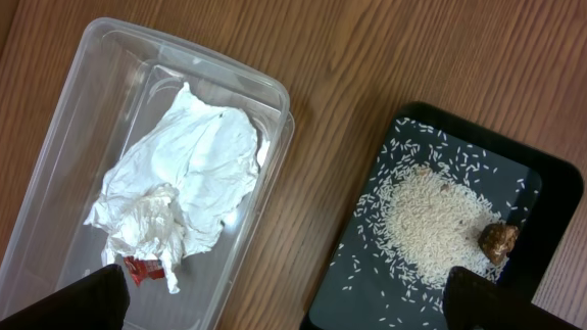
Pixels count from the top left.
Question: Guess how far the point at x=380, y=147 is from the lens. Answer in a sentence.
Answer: It's roughly 36.2 cm from the lens.

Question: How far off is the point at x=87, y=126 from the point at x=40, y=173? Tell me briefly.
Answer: Straight line: 6.2 cm.

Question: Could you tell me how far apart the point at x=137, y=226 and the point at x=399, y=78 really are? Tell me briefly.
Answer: Approximately 31.0 cm.

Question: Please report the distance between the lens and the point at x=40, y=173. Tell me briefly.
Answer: Estimated at 28.1 cm.

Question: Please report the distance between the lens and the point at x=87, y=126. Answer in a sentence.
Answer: I'd say 31.9 cm.

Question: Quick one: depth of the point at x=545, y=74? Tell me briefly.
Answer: Looks like 35.0 cm.

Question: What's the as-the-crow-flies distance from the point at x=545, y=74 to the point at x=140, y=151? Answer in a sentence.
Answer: The distance is about 43.4 cm.

